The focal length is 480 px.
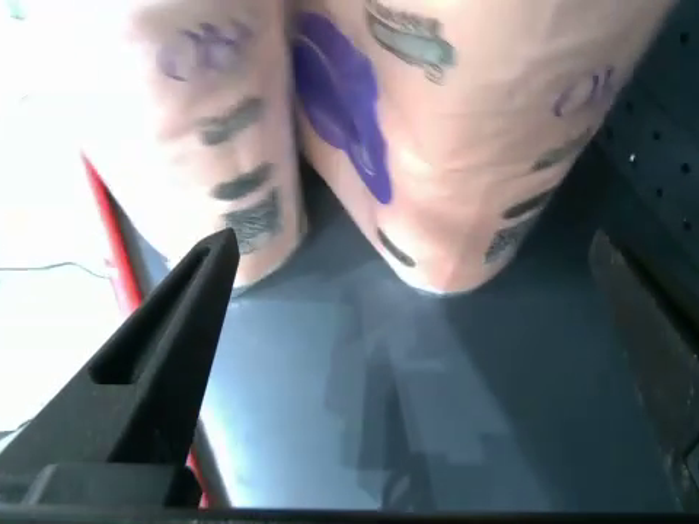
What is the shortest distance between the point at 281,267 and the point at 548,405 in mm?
151

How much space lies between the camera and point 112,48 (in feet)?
0.428

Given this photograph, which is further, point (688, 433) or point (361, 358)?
point (361, 358)

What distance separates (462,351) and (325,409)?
71 millimetres

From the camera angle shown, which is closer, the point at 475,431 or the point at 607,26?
the point at 607,26

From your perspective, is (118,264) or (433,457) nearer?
(433,457)

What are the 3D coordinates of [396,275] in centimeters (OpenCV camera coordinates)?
(2.5, 0.7, 25.5)

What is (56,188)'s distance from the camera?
47.64 inches

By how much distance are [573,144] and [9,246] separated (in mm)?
1313

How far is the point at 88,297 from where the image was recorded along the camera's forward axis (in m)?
1.103

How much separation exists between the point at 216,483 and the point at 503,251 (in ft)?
0.553

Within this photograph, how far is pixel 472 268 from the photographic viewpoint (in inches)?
9.13

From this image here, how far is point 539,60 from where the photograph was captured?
118mm

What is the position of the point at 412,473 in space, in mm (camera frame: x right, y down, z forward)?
(28, 94, 211)

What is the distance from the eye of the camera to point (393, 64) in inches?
5.72

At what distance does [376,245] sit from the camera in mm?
259

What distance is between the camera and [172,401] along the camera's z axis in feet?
0.307

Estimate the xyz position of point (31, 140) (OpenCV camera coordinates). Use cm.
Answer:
(-81.0, -31.0, 126.6)

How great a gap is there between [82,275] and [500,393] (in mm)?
1126

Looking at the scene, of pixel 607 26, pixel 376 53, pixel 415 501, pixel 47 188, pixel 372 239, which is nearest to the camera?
pixel 607 26

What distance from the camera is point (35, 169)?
4.044ft

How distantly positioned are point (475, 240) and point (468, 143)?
0.066 m

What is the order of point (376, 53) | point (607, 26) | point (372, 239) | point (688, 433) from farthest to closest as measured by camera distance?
point (372, 239) → point (376, 53) → point (607, 26) → point (688, 433)
